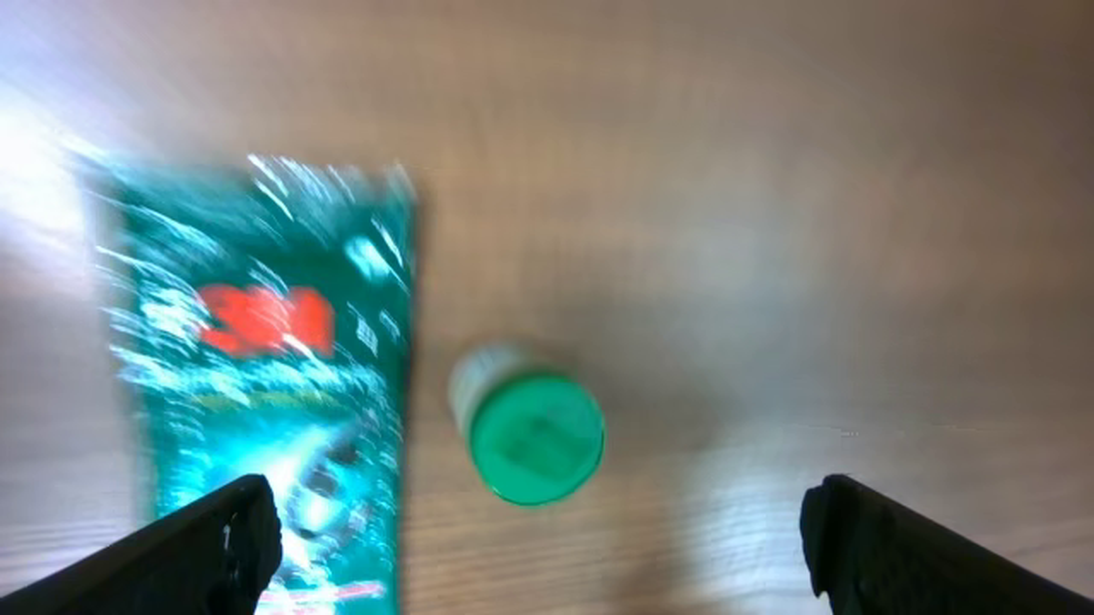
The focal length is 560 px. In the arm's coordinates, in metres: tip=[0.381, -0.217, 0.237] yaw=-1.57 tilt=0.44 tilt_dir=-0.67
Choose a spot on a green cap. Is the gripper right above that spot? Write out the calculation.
Green cap: pixel (537, 426)
Going straight down, the gripper lands at: (428, 318)
Offset right in the image ~ 0.045 m
Offset up in the image ~ -0.044 m
Image right, in the arm's axes = (cos(yaw), sin(yaw)) = (cos(-1.57), sin(-1.57)) = (0.001, -1.000)
Image up, in the arm's axes = (-sin(yaw), cos(yaw)) = (1.000, 0.001)
Move = offset right * image right + offset up * image up = 0.045 * (0.001, -1.000) + (-0.044) * (1.000, 0.001) = (-0.044, -0.045) m
Target = tip + move = (0.381, -0.217) + (-0.044, -0.045) = (0.337, -0.262) m
Length of the move = sqrt((-0.044)**2 + (-0.045)**2) = 0.063 m
Lined up (within 0.02 m)? 0.063 >= 0.02, so no
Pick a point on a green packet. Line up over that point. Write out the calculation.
Green packet: pixel (257, 257)
Going straight down, the gripper lands at: (428, 318)
Offset right in the image ~ -0.091 m
Offset up in the image ~ 0.036 m
Image right, in the arm's axes = (cos(yaw), sin(yaw)) = (cos(-1.57), sin(-1.57)) = (0.001, -1.000)
Image up, in the arm's axes = (-sin(yaw), cos(yaw)) = (1.000, 0.001)
Move = offset right * image right + offset up * image up = -0.091 * (0.001, -1.000) + 0.036 * (1.000, 0.001) = (0.036, 0.091) m
Target = tip + move = (0.381, -0.217) + (0.036, 0.091) = (0.417, -0.126) m
Length of the move = sqrt(0.036**2 + 0.091**2) = 0.098 m
Lined up before moving (within 0.02 m)? 0.098 >= 0.02, so no
